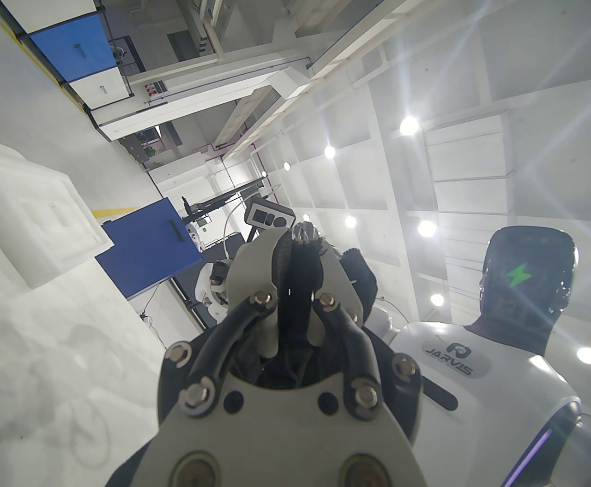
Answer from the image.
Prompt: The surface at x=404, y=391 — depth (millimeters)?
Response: 65 millimeters

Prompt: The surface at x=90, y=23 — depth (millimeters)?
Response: 2326 millimeters

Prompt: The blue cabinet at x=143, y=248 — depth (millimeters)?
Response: 1202 millimeters

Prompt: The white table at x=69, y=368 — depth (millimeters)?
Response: 273 millimeters

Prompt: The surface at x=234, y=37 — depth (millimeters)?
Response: 4316 millimeters

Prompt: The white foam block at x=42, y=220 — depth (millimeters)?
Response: 336 millimeters

